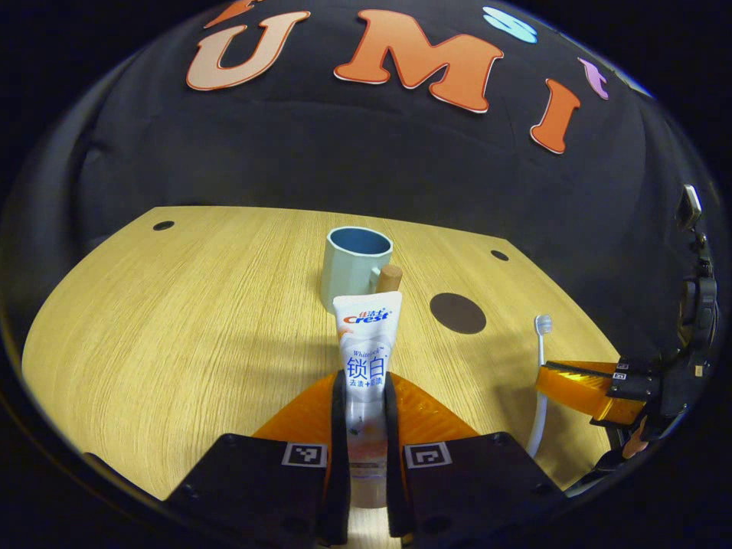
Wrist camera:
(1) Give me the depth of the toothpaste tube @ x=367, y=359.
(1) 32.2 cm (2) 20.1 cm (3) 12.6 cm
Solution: (3) 12.6 cm
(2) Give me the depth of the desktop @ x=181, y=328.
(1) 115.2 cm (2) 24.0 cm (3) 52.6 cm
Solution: (2) 24.0 cm
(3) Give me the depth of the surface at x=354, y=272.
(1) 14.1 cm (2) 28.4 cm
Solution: (2) 28.4 cm
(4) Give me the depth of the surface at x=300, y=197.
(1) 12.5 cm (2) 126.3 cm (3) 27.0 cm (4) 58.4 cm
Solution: (4) 58.4 cm
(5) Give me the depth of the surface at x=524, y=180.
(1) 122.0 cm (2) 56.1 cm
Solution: (2) 56.1 cm
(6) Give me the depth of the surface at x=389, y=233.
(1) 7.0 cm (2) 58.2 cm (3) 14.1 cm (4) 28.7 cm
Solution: (2) 58.2 cm
